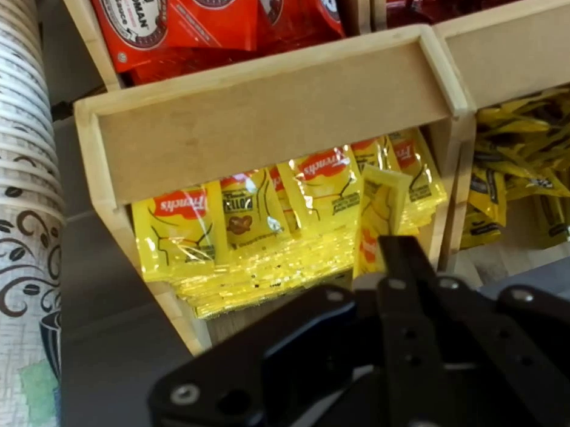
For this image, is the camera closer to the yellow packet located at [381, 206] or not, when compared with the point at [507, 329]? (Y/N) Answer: N.
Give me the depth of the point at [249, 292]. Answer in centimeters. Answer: 27.8cm from the camera.
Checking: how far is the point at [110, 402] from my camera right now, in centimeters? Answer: The camera is 38.4cm from the point at [110, 402].
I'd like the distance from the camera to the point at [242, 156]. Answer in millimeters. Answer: 193mm from the camera.
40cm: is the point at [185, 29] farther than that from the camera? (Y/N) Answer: N.
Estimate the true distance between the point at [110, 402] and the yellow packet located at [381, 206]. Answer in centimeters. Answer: Around 32.4cm.
